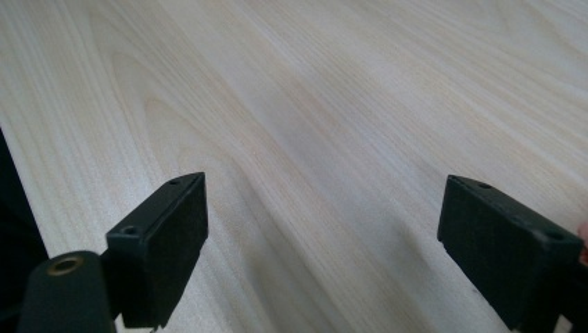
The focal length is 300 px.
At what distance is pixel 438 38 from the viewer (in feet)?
0.51

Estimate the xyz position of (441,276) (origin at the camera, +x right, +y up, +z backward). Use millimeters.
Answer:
(55, -41, -111)

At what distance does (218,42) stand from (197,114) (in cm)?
4.7

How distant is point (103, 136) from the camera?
0.15 meters

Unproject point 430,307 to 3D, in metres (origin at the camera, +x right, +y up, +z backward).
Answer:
(0.049, -0.051, -0.108)

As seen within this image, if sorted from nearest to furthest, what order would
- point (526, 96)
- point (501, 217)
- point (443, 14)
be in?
point (501, 217) → point (526, 96) → point (443, 14)

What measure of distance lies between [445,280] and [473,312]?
0.01 meters

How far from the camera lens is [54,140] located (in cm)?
14.9

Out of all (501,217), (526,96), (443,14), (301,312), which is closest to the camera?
(501,217)

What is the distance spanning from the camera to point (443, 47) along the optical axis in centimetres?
15.2

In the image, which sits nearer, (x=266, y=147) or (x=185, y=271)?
(x=185, y=271)

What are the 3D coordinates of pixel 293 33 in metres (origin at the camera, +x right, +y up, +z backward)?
(0.000, 0.072, -0.164)

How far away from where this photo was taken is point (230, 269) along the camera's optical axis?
0.388 ft

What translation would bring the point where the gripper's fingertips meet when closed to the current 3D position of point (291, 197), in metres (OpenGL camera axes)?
(-0.010, -0.007, -0.016)

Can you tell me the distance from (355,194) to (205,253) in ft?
0.22

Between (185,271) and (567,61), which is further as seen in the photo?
(567,61)

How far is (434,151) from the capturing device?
0.429ft

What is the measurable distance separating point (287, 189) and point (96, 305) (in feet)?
0.29

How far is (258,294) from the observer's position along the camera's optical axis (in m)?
0.11

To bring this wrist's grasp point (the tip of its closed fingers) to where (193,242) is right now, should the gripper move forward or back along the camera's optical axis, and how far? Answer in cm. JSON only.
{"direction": "back", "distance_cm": 3.0}

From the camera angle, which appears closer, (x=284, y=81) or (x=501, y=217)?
(x=501, y=217)

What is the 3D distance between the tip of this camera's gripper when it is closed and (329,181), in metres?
0.02

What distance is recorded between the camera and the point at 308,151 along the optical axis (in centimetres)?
13.6

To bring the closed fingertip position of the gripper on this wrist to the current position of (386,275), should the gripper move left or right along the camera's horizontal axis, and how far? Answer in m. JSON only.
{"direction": "right", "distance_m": 0.026}

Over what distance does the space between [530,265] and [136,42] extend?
19.8 cm

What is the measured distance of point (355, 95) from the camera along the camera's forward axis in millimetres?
145
